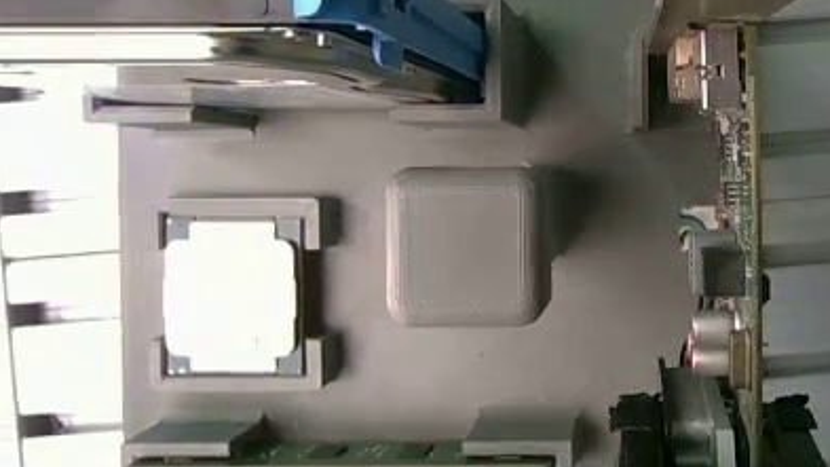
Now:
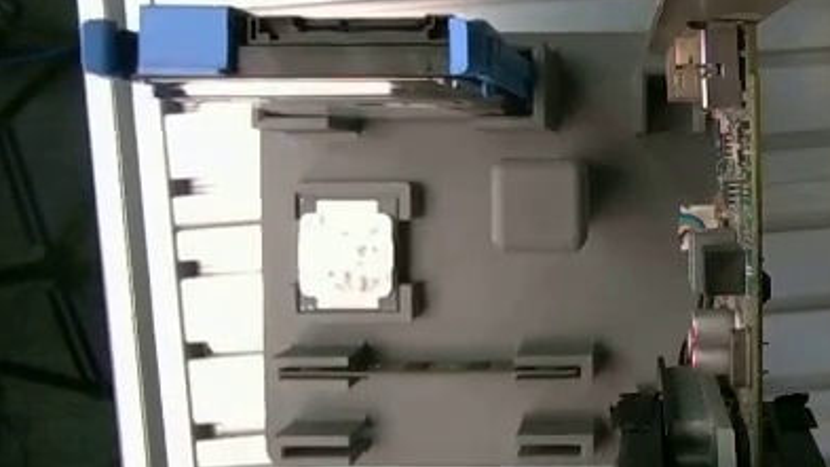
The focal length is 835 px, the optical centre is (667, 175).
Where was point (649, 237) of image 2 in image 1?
[646, 262]
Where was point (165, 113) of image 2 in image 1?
out of view
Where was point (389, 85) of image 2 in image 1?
[209, 41]
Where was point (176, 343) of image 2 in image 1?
[7, 414]
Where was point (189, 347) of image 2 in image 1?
[26, 420]
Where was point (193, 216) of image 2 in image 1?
[29, 243]
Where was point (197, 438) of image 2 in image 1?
out of view
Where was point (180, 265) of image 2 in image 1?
[13, 308]
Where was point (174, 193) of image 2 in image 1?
[3, 211]
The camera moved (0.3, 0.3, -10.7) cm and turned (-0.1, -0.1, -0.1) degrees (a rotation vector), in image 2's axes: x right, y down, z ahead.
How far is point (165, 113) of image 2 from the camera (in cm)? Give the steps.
Same point in image 1: out of view, so can't triangulate
Depth ≈ 40.2 cm
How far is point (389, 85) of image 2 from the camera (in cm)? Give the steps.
Same point in image 1: (209, 41)
Lens distortion: small
Corrected for the turn = (209, 41) rotated by (0.1, 0.1, 0.1) degrees = (211, 39)
Shift in x = 211 − 389 = -178 px
Pixels from centre = 211 − 667 = -456 px
Depth = (focal length × move right − pixels from centre × move ahead) / shift = (835 × 0.3 − (-456) × (-10.7)) / (-178) = (250.5 − 4879.2) / (-178) = -4628.7 / (-178) = 26.0 cm
